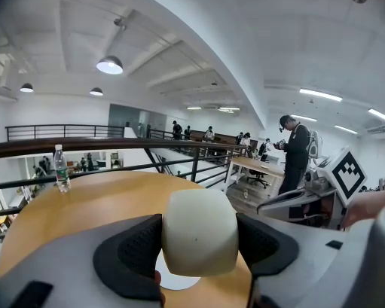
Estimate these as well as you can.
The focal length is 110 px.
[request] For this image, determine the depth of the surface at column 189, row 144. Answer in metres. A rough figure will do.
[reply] 1.29 metres
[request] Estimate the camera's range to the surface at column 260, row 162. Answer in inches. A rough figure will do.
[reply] 87 inches
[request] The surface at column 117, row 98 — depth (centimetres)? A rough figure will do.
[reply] 494 centimetres
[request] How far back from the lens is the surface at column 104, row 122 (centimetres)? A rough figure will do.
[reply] 475 centimetres
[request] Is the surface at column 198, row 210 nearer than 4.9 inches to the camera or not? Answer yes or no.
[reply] yes
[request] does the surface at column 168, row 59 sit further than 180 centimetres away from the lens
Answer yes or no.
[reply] yes
